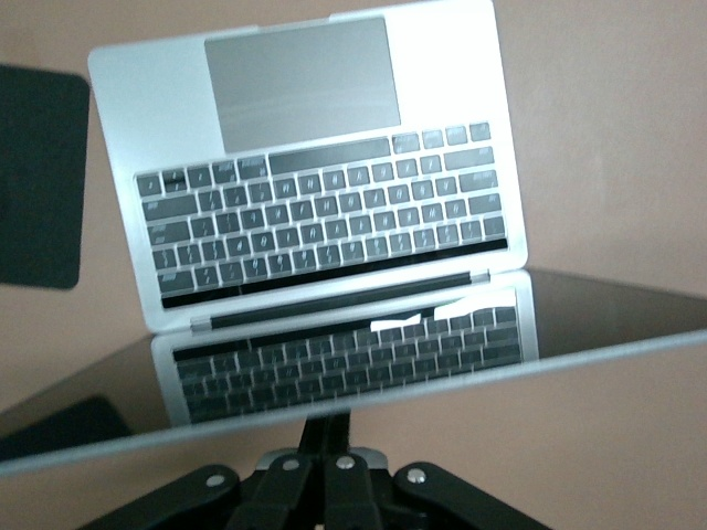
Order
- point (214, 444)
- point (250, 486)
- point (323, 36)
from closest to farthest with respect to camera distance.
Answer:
point (250, 486) → point (323, 36) → point (214, 444)

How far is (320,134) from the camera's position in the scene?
323 mm

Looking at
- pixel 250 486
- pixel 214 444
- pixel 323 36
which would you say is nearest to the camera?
pixel 250 486

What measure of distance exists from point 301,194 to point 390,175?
0.230 ft

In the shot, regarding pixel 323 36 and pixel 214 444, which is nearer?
pixel 323 36

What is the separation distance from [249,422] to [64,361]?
155 millimetres

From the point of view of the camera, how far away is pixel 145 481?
34.1 cm

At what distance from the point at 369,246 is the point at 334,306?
0.178 ft

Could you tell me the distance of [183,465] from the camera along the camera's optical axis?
1.121ft

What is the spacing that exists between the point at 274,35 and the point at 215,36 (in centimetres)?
4.3

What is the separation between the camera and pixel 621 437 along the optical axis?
14.34 inches

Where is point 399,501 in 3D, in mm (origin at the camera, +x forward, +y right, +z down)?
(106, 11, 58)

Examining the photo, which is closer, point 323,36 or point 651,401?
point 323,36

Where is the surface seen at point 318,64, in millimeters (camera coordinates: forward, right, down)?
(320, -29, -154)

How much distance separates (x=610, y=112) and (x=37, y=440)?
19.60 inches

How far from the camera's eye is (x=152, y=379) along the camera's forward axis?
322 mm

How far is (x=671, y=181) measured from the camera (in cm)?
35.0

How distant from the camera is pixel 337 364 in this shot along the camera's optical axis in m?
0.33

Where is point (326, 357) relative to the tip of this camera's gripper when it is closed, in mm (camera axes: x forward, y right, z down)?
(166, -13, 5)

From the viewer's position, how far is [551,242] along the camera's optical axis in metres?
0.35

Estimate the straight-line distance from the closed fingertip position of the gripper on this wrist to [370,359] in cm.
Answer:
16.7

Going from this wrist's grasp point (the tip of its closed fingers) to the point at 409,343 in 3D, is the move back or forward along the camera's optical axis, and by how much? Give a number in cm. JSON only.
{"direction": "forward", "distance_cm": 16.9}

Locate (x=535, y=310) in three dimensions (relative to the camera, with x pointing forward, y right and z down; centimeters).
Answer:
(34.2, 14.3, 3.3)

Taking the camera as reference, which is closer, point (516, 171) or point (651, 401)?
point (516, 171)

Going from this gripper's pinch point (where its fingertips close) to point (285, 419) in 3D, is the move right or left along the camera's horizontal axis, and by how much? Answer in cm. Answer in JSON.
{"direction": "left", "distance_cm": 4.1}

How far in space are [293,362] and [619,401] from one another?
0.910 feet

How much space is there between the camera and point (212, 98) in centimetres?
31.6
